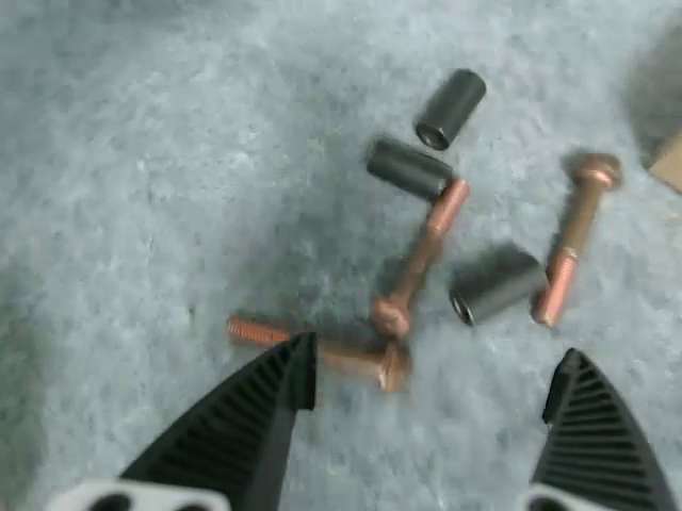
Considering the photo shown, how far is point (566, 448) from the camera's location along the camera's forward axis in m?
0.088

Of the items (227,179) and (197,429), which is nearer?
(197,429)

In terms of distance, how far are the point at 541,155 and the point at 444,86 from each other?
5.8 cm

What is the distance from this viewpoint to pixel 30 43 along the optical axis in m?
0.264

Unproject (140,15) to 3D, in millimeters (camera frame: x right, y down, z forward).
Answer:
(-117, -133, 266)

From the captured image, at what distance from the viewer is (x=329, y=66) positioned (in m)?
0.245

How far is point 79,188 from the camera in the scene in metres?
0.228

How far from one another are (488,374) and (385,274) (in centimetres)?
5.7

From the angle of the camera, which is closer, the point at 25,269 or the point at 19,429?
the point at 19,429

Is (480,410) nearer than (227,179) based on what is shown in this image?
Yes

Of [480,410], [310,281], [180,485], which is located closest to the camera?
[180,485]

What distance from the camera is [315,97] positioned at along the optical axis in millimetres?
238

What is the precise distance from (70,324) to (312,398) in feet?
0.460

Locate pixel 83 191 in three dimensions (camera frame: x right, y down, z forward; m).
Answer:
(-0.127, -0.031, 0.227)

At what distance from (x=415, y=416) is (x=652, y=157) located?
156mm

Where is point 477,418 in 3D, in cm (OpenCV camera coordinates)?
(4.7, 6.2, 18.2)

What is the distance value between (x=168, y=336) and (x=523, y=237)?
0.155 meters

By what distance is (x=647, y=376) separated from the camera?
0.183 meters

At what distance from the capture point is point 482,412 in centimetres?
18.3

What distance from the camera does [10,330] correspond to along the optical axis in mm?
206

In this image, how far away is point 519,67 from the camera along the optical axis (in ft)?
0.779

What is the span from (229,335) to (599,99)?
0.659 feet

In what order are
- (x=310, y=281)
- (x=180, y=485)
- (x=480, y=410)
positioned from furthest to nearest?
(x=310, y=281) > (x=480, y=410) > (x=180, y=485)
